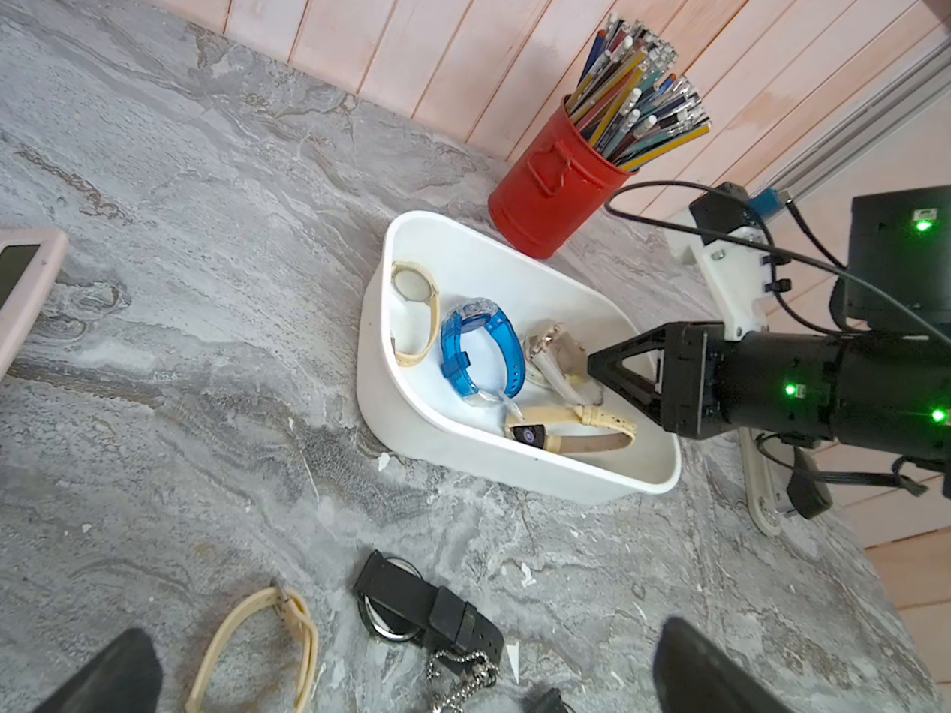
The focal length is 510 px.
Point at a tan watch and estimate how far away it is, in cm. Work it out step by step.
Position in the image: (535, 413)
Edges: (505, 430), (635, 428)
Size in the image = sqrt((635 - 505)**2 + (430 - 428)**2) = 130 px
Actual size ~ 8.5 cm
Depth = focal length * actual size / size in the image = 510 * 8.5 / 130 = 33.3 cm
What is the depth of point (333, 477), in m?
0.293
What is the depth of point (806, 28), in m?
0.572
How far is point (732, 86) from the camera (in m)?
0.614
